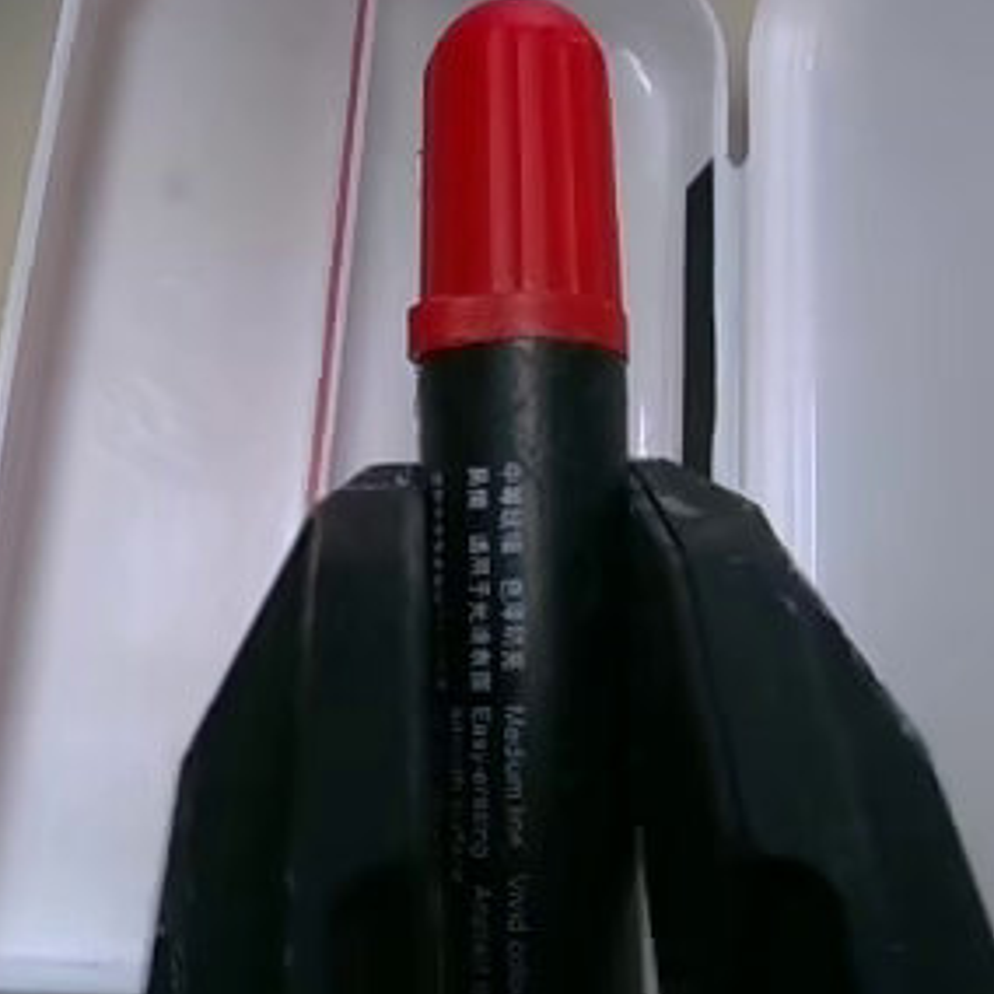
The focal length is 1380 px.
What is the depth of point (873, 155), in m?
0.164
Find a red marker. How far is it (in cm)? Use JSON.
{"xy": [519, 190], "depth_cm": 11.1}
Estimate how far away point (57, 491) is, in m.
0.160
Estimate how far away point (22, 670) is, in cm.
15.4
